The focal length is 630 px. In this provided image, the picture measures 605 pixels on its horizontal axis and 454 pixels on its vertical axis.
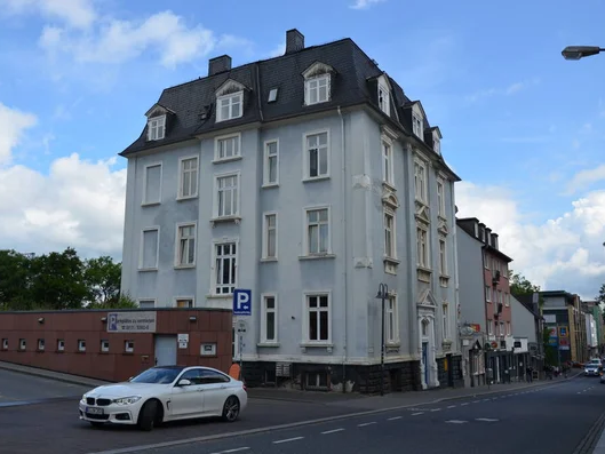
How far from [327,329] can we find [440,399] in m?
5.51

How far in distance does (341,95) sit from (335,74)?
1.51m

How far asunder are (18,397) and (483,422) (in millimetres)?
13353

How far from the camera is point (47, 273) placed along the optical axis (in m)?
64.1

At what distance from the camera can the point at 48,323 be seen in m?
25.5

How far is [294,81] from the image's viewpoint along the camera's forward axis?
31341 millimetres

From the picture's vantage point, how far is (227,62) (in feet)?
120

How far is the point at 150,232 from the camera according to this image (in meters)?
34.5

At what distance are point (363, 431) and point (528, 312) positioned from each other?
59002mm

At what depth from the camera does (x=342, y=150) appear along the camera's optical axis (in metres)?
28.6

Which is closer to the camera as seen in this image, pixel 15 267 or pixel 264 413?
pixel 264 413

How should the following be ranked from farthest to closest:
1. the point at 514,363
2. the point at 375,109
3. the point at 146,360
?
the point at 514,363
the point at 375,109
the point at 146,360

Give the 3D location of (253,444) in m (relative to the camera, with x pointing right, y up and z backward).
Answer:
(-0.94, -4.17, -12.07)

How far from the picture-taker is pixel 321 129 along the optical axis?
29.3 metres

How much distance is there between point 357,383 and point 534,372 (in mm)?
51403

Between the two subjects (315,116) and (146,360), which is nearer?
(146,360)

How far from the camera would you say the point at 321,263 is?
2821cm

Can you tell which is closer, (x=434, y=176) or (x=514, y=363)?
(x=434, y=176)

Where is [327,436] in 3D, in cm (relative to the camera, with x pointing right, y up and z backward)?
(54, -452, -1361)

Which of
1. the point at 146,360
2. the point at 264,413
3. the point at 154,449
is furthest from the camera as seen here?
the point at 146,360

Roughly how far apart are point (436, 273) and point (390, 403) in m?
14.1

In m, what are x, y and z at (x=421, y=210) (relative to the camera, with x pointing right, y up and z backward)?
(6.43, 0.87, -34.21)

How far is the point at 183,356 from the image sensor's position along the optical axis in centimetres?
2226
